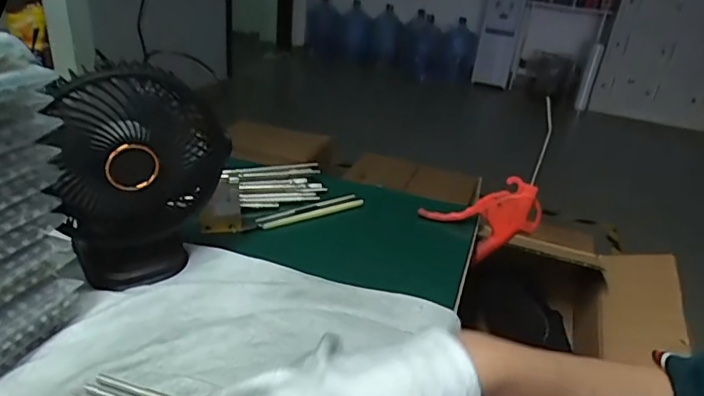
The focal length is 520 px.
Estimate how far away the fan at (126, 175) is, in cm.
44.7
